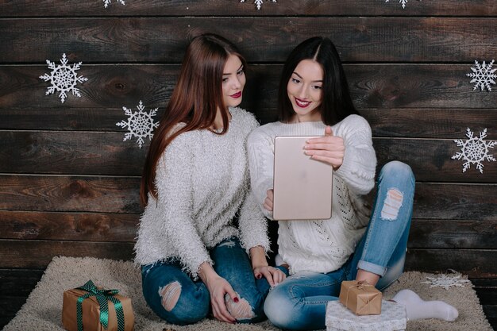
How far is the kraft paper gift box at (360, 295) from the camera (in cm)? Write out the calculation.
Opposite edges: (339, 297), (382, 297)
Real size ≈ 10.0 cm
Size in pixels = 382 - 339 = 43 px
Focal length ≈ 670 px
Distance = focal length × real size / size in pixels = 670 × 10.0 / 43 = 155.8 cm
